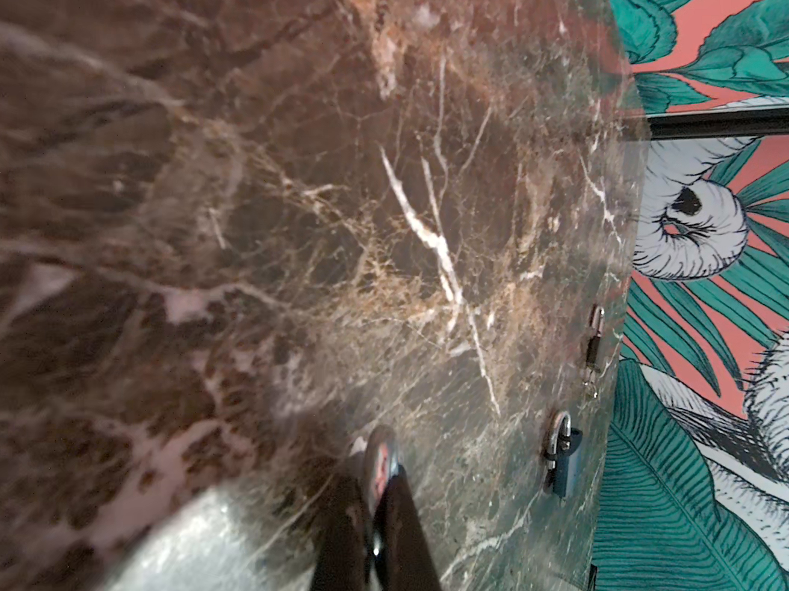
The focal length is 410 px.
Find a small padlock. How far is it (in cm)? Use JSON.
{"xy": [563, 443], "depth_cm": 34.5}
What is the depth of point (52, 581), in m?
0.067
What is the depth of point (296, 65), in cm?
9.3
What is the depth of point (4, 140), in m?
0.056
